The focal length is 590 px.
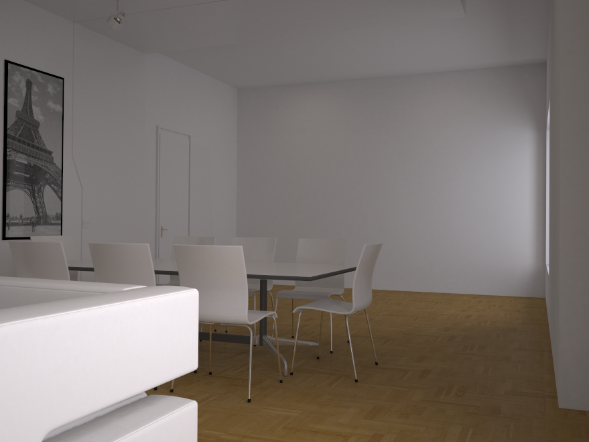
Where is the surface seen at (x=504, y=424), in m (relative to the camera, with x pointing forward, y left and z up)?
(3.14, -1.11, -1.08)

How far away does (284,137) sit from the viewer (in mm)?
10413

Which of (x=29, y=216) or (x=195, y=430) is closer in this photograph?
(x=195, y=430)

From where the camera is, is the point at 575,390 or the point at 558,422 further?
the point at 575,390

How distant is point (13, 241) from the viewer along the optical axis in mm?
4160

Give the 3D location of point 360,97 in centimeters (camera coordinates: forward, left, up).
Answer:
(989, -110, 206)

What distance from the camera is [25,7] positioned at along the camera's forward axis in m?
6.13

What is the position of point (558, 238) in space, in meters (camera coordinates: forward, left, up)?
(3.62, -1.62, -0.11)

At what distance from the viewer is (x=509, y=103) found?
29.5ft

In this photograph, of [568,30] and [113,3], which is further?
[113,3]

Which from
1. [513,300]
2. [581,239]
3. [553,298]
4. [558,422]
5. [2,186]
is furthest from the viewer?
[513,300]

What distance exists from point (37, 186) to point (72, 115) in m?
0.99

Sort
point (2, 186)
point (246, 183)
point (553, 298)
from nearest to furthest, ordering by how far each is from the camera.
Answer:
point (553, 298), point (2, 186), point (246, 183)

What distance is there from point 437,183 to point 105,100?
512cm

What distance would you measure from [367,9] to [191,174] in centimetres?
421

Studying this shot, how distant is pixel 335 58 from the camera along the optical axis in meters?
8.72

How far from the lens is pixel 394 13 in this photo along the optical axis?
20.8 feet

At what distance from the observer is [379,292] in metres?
9.31

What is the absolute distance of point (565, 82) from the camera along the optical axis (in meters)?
3.44

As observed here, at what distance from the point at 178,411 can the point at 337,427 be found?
152 centimetres

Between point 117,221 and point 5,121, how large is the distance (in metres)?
1.97

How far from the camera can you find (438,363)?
4551 mm

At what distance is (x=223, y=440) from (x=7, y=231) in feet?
13.3
